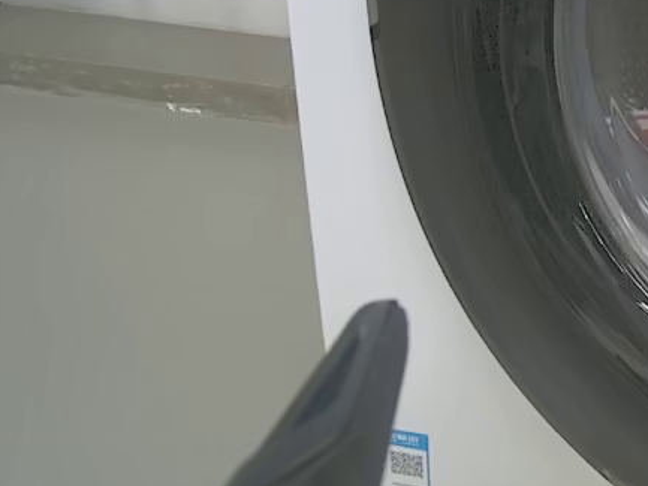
The z-distance from the camera to pixel 193,184 is 1083 millimetres.
Measured from the camera, pixel 464,251 is 400 millimetres away.
From the viewpoint of this photo, pixel 386,259 is 462 millimetres away.
Pixel 624,287 appears at a camera distance of 387 millimetres.
The range from the camera to pixel 576,314 is 395 millimetres.
